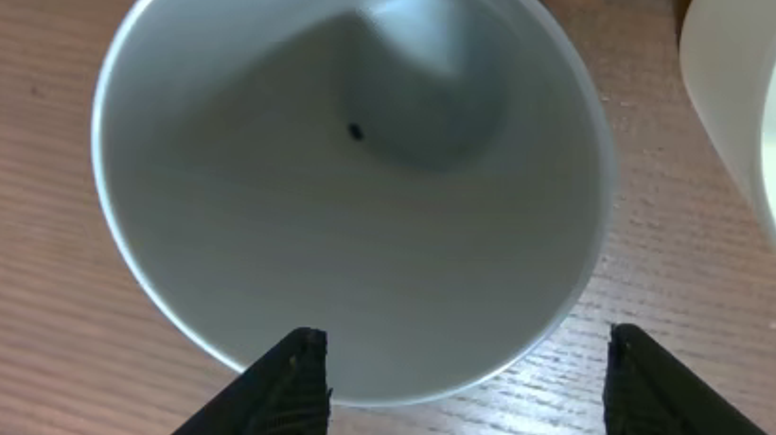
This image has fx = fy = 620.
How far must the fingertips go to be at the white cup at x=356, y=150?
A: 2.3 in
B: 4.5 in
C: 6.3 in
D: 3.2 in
D
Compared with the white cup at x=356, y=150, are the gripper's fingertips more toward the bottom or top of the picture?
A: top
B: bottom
B
